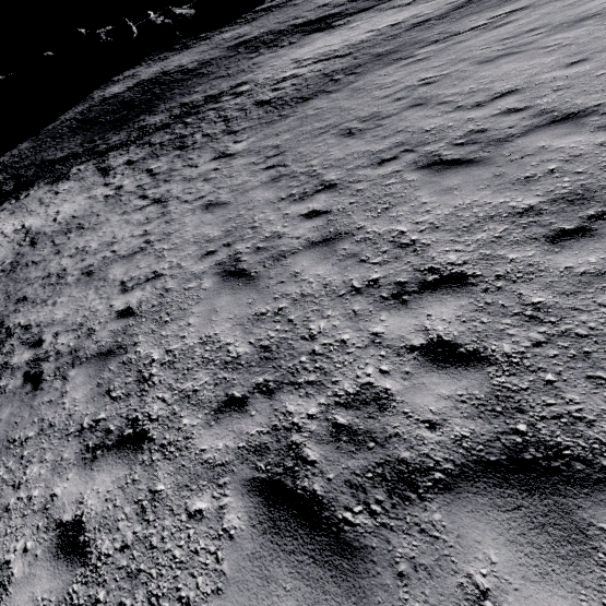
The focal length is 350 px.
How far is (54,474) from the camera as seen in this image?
13.4 feet

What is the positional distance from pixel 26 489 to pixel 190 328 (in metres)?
2.81

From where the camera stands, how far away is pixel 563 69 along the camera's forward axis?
7.29 metres

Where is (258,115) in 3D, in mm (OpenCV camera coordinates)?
(-2087, -8597, 16083)

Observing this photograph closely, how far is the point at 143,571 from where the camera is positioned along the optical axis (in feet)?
9.36

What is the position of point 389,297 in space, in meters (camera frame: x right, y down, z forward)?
(1.02, -0.06, 4.23)

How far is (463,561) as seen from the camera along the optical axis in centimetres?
222

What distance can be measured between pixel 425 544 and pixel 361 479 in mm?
598

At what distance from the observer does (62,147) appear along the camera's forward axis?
99.3ft

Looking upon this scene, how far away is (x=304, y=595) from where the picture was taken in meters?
2.36

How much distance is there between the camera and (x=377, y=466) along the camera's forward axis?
2831 mm

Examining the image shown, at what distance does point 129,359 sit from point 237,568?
370cm

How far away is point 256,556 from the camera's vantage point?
2.65 m

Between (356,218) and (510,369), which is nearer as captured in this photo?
(510,369)

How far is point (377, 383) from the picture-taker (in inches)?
134

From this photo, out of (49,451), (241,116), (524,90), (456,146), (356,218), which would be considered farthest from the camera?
(241,116)

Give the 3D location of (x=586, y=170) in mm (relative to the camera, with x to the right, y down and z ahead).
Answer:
(3559, -1658, 4626)

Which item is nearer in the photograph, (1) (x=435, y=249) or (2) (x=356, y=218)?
(1) (x=435, y=249)

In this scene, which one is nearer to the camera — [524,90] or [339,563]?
[339,563]

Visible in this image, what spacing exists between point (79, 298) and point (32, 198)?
19969 mm

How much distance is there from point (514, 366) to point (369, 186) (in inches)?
180

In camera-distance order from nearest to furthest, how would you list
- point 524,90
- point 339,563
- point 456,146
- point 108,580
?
point 339,563 < point 108,580 < point 456,146 < point 524,90

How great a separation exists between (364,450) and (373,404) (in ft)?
1.45
